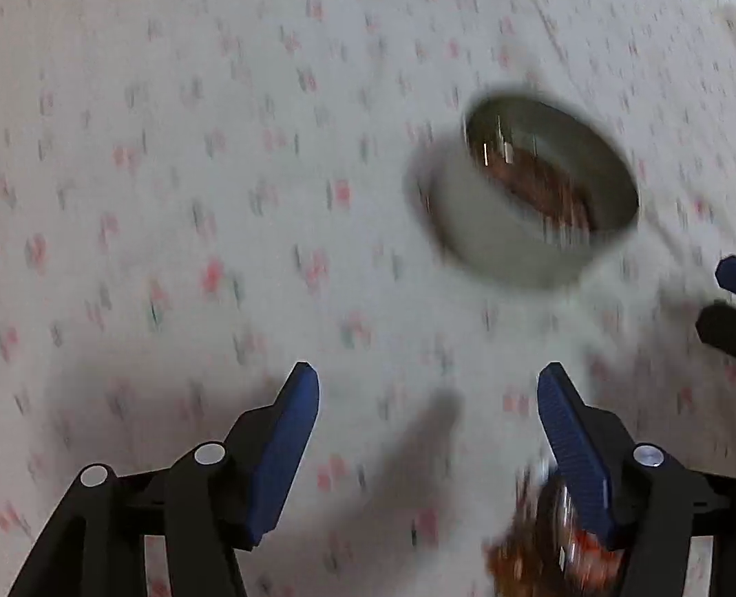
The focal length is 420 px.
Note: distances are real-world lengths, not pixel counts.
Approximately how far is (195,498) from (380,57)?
0.256 metres

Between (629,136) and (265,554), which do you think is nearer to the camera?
(265,554)

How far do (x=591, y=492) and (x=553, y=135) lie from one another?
0.656ft

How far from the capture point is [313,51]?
8.87 inches

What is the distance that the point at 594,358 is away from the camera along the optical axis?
18.2 centimetres

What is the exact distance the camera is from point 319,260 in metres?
0.176

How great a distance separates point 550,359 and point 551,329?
0.015m

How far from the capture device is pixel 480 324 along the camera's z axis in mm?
179

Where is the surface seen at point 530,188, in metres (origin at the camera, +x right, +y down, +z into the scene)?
(0.085, -0.058, 0.207)

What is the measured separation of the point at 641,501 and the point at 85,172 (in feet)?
0.789

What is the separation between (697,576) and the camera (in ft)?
0.436

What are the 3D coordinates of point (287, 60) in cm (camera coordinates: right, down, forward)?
(-5.1, -13.7, 21.8)

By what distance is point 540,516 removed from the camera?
0.151m

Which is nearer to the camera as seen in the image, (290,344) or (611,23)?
(290,344)

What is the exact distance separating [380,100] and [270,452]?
0.658ft

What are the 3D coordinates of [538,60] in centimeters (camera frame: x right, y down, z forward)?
(12.4, -17.7, 26.2)

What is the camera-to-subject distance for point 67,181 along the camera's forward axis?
0.166 metres

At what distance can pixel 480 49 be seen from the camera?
0.262 metres

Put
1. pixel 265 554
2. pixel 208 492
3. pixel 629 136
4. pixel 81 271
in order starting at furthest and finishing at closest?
pixel 629 136 → pixel 81 271 → pixel 265 554 → pixel 208 492

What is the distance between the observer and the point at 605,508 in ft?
0.208

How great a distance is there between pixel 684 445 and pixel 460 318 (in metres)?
0.147

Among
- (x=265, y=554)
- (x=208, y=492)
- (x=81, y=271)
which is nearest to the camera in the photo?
(x=208, y=492)

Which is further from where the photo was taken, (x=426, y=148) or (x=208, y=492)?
(x=426, y=148)
